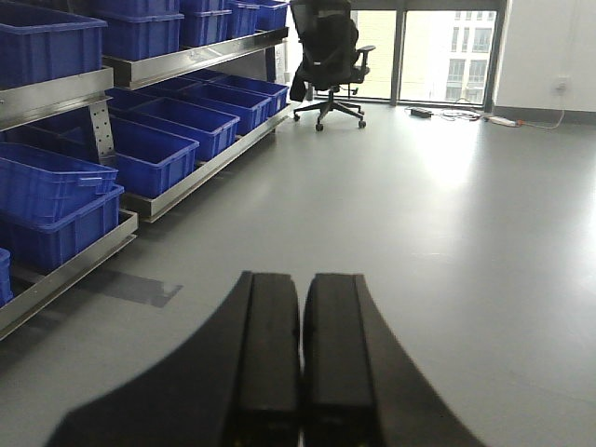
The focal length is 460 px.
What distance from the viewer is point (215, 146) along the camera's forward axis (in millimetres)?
2487

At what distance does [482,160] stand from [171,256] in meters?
2.074

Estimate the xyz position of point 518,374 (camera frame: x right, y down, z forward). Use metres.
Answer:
(0.675, 0.502, 1.350)

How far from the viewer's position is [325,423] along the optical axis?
77 mm

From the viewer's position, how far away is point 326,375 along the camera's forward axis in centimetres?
8.4

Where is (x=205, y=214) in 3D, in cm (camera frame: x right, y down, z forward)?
(-41.0, 6.1, 232.0)

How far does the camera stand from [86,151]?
72.98 inches

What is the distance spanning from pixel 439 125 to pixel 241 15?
186.8 cm

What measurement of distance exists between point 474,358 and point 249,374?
4.956ft

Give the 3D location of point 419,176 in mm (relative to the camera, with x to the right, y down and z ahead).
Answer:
(785, -155, 2725)

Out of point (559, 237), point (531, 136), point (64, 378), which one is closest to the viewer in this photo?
point (64, 378)

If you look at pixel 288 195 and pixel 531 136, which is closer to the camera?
pixel 288 195

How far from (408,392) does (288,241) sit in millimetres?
1991

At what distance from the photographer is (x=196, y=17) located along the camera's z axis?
7.411 feet

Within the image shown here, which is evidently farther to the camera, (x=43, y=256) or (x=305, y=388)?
(x=43, y=256)

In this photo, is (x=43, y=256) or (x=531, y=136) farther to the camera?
(x=531, y=136)

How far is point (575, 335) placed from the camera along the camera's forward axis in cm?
149.2

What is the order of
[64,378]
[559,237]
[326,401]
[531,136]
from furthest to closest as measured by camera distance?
[531,136] > [559,237] > [64,378] > [326,401]

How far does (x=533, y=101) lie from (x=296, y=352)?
165.78 inches

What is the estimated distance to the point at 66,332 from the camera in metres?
1.439

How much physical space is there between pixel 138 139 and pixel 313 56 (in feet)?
5.672

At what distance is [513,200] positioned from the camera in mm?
2408

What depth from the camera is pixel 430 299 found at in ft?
5.488
